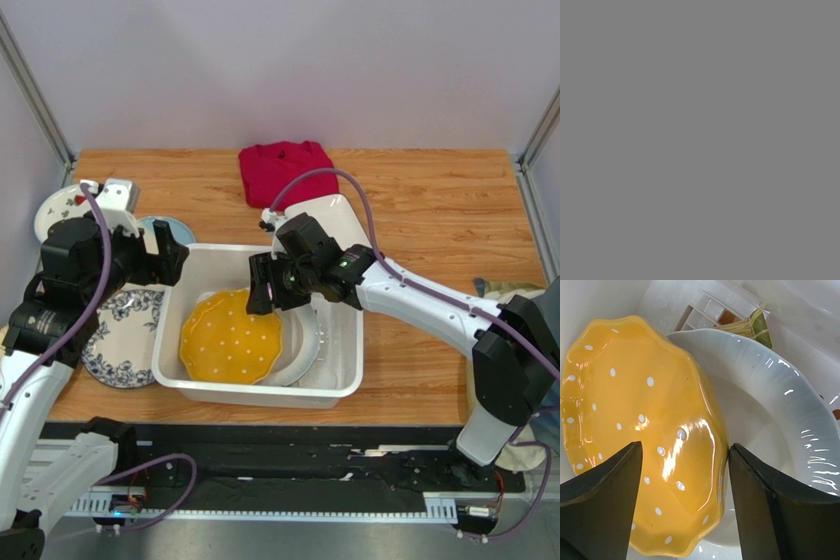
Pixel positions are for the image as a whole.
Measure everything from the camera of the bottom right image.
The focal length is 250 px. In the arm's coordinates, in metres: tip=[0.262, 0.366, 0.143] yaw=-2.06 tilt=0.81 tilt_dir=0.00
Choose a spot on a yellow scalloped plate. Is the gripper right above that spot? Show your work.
Yellow scalloped plate: at (637, 414)
Where the gripper would land: (694, 441)
Offset right in the picture ≈ -0.057 m
Offset up in the picture ≈ 0.011 m
Picture right, in the arm's axes = (cos(yaw), sin(yaw)) = (cos(-2.06), sin(-2.06)) = (-0.470, -0.883)
Picture up, in the arm's axes = (-sin(yaw), cos(yaw)) = (0.883, -0.470)
Move = offset right × picture right + offset up × picture up = -0.057 × (-0.470, -0.883) + 0.011 × (0.883, -0.470) = (0.037, 0.045) m
Target = tip + move = (0.262, 0.366) + (0.037, 0.045) = (0.299, 0.411) m
Distance to move = √(0.037² + 0.045²) = 0.058 m
Lined up (within 0.02 m)? 0.058 ≥ 0.02, so no
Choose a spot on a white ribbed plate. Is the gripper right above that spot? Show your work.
White ribbed plate: at (789, 414)
Where the gripper would land: (694, 441)
Offset right in the picture ≈ 0.055 m
Offset up in the picture ≈ 0.018 m
Picture right, in the arm's axes = (cos(yaw), sin(yaw)) = (cos(-2.06), sin(-2.06)) = (-0.470, -0.883)
Picture up, in the arm's axes = (-sin(yaw), cos(yaw)) = (0.883, -0.470)
Move = offset right × picture right + offset up × picture up = 0.055 × (-0.470, -0.883) + 0.018 × (0.883, -0.470) = (-0.010, -0.057) m
Target = tip + move = (0.262, 0.366) + (-0.010, -0.057) = (0.252, 0.309) m
Distance to move = √((-0.010)² + (-0.057)²) = 0.058 m
Lined up (within 0.02 m)? 0.058 ≥ 0.02, so no
